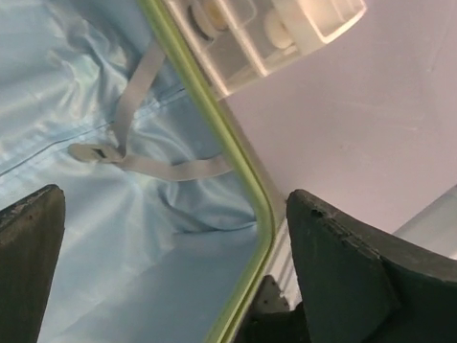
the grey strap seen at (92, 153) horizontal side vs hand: left
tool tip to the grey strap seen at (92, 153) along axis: 19.8 cm
